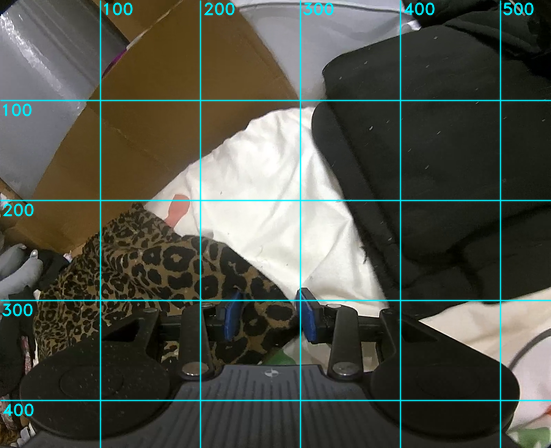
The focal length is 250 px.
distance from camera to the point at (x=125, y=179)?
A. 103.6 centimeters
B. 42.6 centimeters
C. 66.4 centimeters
B.

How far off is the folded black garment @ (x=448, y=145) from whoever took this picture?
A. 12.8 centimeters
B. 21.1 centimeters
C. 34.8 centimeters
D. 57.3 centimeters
A.

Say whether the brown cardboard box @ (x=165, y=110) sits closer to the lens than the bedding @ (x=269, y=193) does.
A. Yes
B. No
B.

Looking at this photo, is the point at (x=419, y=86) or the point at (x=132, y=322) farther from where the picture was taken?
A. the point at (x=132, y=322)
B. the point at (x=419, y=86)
B.

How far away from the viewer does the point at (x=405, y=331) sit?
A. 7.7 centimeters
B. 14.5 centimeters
A.

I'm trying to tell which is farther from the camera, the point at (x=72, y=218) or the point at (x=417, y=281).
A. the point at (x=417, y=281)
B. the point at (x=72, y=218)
B.

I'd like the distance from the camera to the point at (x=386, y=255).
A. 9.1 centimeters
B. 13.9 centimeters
B.

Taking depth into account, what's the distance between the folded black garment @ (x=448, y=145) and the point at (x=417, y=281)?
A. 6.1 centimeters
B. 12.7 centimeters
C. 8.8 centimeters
C.

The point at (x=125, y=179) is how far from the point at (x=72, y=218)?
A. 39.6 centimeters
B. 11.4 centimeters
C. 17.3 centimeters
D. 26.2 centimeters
D.

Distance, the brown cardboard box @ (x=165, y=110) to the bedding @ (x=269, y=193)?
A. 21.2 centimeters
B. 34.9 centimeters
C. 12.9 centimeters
A.

